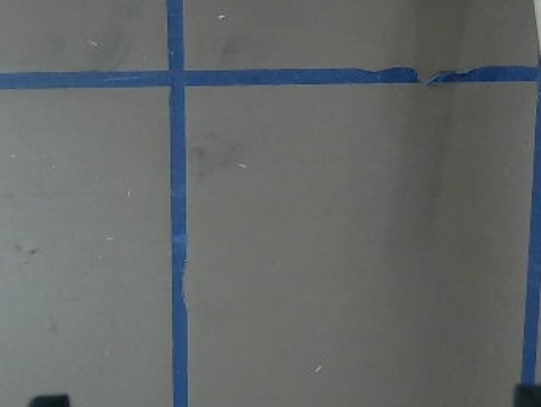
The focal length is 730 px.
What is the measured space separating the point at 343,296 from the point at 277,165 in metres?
0.10

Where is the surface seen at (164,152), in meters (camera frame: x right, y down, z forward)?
(-0.067, -0.032, 0.454)

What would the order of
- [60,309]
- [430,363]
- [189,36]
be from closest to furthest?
[189,36]
[60,309]
[430,363]

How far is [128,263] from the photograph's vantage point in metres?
0.47

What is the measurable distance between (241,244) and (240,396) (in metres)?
0.10

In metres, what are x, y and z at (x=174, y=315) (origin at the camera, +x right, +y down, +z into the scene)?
(-0.063, 0.073, 0.478)

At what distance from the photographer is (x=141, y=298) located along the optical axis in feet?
1.55

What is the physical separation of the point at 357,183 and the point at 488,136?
91 millimetres

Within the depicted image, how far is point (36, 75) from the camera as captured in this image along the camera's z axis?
1.424ft

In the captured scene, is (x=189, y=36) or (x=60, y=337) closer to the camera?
(x=189, y=36)

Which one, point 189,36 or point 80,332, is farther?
point 80,332

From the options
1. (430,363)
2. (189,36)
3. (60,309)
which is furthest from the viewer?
(430,363)

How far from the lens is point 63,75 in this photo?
17.17 inches

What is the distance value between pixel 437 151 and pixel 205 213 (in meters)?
0.15

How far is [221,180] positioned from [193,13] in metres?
0.11

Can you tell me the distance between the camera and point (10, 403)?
0.48 meters

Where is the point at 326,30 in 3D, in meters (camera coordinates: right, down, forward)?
(0.035, -0.108, 0.449)

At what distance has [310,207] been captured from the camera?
473 mm

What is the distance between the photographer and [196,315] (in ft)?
1.57

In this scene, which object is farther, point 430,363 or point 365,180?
point 430,363

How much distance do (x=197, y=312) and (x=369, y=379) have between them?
126 mm

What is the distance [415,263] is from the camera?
48.9cm

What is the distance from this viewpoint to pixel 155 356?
48.3cm
